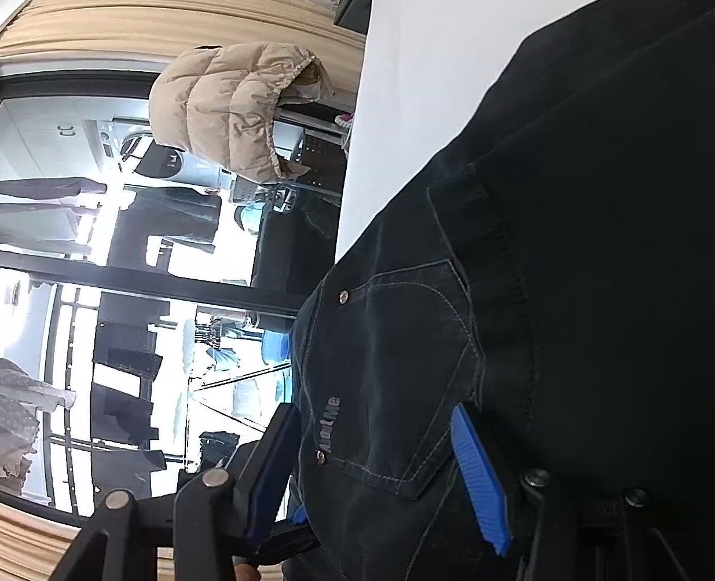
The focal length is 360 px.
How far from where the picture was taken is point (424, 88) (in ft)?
0.849

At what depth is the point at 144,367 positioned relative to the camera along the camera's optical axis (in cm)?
202.5

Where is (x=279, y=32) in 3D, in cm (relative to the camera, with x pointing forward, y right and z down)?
(127.2, -36.5, -117.0)

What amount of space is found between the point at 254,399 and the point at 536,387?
2466 mm

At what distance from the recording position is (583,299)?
0.097 meters

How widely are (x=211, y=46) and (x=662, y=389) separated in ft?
4.908

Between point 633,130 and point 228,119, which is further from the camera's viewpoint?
point 228,119

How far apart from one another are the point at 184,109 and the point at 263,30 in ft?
2.014

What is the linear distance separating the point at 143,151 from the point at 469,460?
2.425 metres

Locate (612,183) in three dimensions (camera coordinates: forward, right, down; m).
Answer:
(0.088, 0.080, -0.036)

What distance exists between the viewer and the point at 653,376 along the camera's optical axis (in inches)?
2.91

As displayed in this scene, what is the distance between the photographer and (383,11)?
46.1cm

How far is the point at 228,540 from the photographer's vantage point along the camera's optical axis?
0.206 ft

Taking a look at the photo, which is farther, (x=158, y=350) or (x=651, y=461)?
(x=158, y=350)

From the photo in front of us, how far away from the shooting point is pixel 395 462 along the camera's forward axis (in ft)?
0.509

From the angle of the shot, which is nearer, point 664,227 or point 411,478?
point 664,227

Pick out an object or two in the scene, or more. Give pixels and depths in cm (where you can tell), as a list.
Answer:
- beige puffer jacket (235, 106): 102.7 cm
- big window (26, 263)
- jeans (604, 263): 9.1 cm

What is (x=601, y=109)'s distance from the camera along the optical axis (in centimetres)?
8.8
